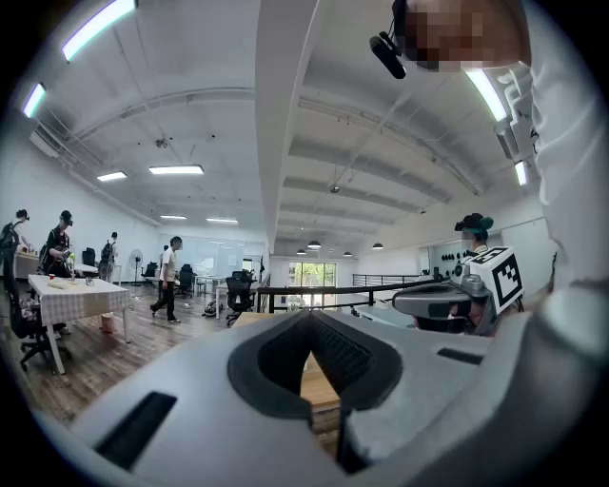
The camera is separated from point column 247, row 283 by 2.7 metres.
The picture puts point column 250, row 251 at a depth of 5.5 metres.
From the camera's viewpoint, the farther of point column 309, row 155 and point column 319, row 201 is point column 319, row 201.
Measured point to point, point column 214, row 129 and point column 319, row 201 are 3.7 metres apart.
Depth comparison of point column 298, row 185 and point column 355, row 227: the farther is point column 355, row 227.
